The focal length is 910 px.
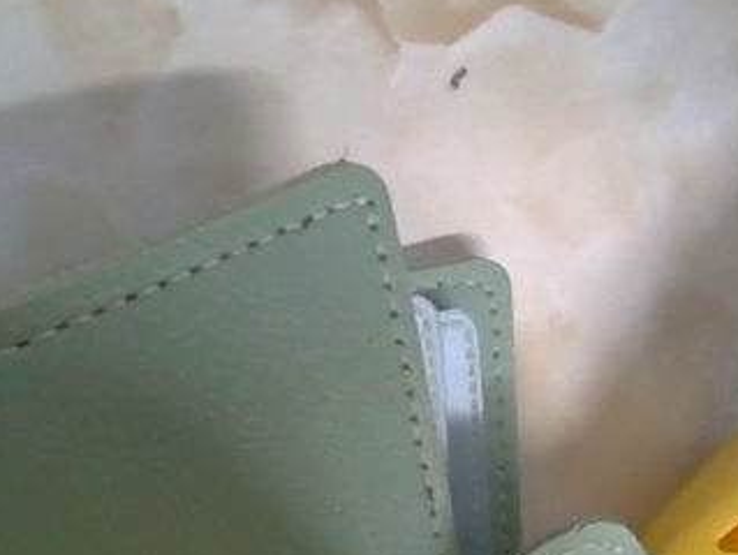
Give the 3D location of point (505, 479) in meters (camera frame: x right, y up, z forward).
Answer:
(0.017, -0.026, 0.114)

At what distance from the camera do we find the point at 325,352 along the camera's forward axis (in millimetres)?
85

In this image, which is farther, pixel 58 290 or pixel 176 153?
pixel 176 153

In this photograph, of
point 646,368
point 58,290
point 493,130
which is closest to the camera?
point 58,290

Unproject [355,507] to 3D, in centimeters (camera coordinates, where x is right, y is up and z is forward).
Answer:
(-0.1, -2.3, 9.0)

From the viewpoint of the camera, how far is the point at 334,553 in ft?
0.291

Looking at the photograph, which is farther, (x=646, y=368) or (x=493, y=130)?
(x=646, y=368)

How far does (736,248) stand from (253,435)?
0.102 m

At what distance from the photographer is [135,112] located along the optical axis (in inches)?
3.51

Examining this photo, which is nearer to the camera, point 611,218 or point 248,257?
point 248,257

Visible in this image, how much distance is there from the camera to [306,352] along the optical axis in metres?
0.084

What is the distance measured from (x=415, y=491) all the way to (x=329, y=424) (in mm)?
14

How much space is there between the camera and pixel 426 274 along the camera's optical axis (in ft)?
0.346

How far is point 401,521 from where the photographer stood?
3.68 inches

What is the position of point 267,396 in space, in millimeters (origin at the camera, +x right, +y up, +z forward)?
(-9, -11, 82)

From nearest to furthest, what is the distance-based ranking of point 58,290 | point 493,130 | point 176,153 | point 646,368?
1. point 58,290
2. point 176,153
3. point 493,130
4. point 646,368

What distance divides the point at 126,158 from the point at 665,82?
0.272 ft

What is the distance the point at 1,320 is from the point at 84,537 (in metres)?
0.020

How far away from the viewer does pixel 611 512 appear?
0.142 metres

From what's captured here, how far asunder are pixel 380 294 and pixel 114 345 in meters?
0.026

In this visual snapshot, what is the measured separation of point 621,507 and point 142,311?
0.315ft

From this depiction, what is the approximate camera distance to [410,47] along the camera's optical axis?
108 mm

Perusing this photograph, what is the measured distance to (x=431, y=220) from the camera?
113 mm
